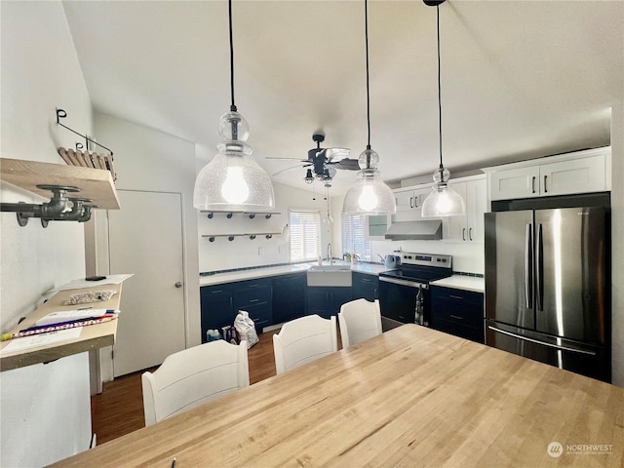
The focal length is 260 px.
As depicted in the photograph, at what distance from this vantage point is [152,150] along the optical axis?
2.86 m

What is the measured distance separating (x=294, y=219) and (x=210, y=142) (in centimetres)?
213

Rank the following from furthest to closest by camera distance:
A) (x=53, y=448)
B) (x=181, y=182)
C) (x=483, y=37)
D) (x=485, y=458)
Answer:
1. (x=181, y=182)
2. (x=483, y=37)
3. (x=53, y=448)
4. (x=485, y=458)

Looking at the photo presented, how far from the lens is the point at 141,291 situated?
2.80 metres

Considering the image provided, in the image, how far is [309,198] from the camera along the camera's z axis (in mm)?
4883

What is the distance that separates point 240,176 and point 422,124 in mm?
1923

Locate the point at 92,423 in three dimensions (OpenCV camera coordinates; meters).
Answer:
(-1.79, 1.55, 2.09)

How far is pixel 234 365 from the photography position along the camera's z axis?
1.28 m

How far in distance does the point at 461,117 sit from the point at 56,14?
8.46 feet

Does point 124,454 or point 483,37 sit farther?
point 483,37

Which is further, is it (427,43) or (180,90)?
(180,90)

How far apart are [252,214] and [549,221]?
3599 mm

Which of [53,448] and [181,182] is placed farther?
[181,182]

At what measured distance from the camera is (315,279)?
4137 mm

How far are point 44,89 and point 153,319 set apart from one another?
2.45 metres

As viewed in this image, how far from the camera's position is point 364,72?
5.53 ft

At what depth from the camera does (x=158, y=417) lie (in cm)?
101

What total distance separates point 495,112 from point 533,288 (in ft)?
4.93

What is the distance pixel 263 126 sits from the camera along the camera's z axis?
8.00 feet

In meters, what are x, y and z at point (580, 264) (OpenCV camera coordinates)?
(2.07, 0.24, 1.98)

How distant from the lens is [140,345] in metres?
2.82

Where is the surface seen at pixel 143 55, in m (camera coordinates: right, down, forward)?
(-1.09, -1.16, 1.66)

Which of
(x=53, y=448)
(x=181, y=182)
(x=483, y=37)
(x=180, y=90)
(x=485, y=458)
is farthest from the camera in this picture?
(x=181, y=182)
